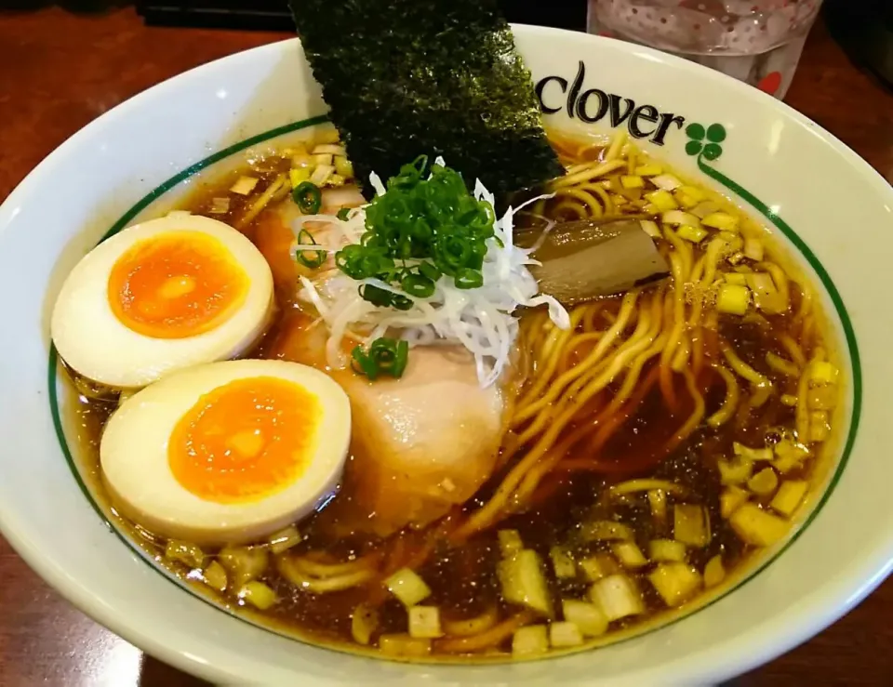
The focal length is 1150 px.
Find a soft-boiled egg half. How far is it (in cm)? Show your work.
Pixel: (226, 449)
Endpoints: (103, 477), (349, 423)
Span in the image = √((349 - 103)² + (477 - 423)²) = 252 px
Actual span ≈ 5.3 cm
Depth = focal length · actual span / span in the image = 1150 · 5.3 / 252 = 24.2 cm
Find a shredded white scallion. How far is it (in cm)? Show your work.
Pixel: (435, 310)
Endpoints: (301, 283), (566, 310)
Span in the image = √((566 - 301)² + (310 - 283)²) = 266 px
Actual span ≈ 6.3 cm
Depth = focal length · actual span / span in the image = 1150 · 6.3 / 266 = 27.2 cm
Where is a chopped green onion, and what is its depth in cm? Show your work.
Pixel: (420, 235)
Endpoints: (359, 280), (473, 196)
Span in the image = √((473 - 359)² + (280 - 196)²) = 142 px
Actual span ≈ 3.2 cm
Depth = focal length · actual span / span in the image = 1150 · 3.2 / 142 = 25.9 cm
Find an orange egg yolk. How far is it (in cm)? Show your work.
Pixel: (244, 440)
Endpoints: (173, 473), (318, 404)
Span in the image = √((318 - 173)² + (473 - 404)²) = 161 px
Actual span ≈ 3.4 cm
Depth = focal length · actual span / span in the image = 1150 · 3.4 / 161 = 24.3 cm
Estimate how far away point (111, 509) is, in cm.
24.3
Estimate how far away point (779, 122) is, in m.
0.29
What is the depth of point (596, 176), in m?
0.32
